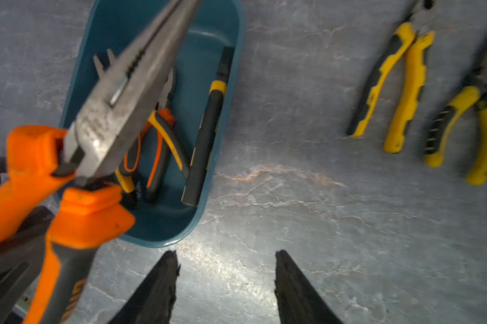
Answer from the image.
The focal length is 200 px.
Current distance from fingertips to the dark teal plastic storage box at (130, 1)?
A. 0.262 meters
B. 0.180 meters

A. 0.262 meters

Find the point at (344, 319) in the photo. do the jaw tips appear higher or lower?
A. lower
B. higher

B. higher

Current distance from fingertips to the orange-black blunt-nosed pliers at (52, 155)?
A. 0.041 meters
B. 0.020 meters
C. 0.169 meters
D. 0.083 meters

D. 0.083 meters

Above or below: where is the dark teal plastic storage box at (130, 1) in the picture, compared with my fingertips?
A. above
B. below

A. above

